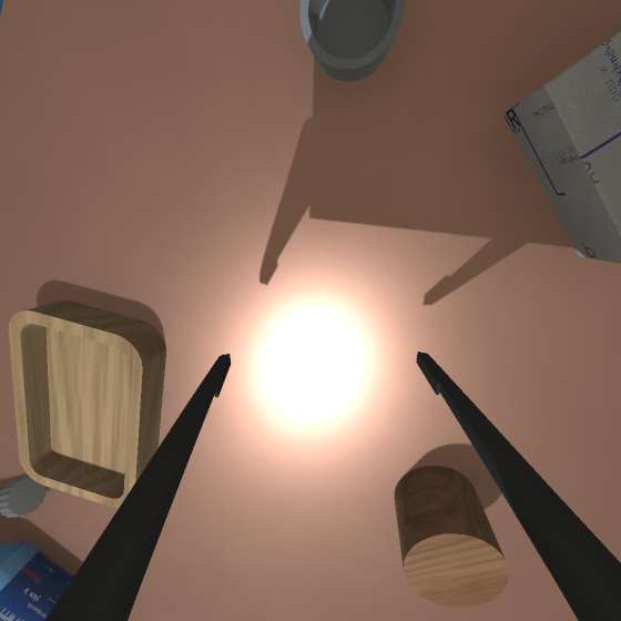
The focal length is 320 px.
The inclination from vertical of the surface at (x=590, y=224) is 0 deg.
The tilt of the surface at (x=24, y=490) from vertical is 0 deg.
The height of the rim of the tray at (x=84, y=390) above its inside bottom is 1.7 cm.
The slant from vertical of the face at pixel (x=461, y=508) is 0 deg.
